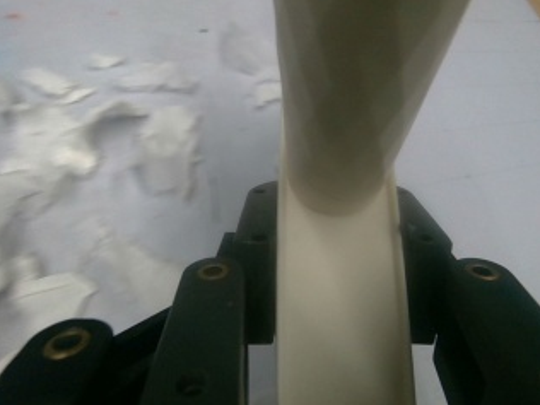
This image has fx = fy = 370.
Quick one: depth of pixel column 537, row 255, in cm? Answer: I'd estimate 18.2 cm.
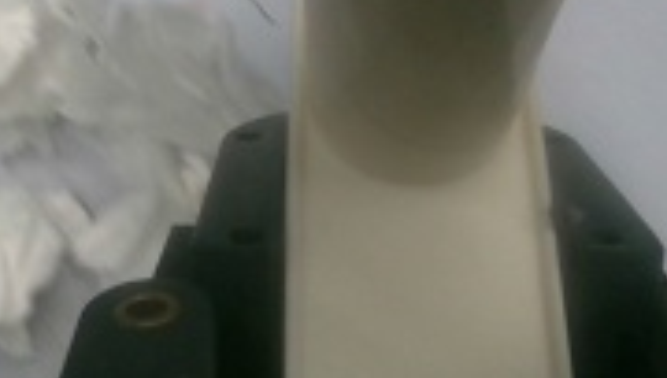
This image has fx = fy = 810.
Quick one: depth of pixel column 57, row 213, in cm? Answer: I'd estimate 16.1 cm.
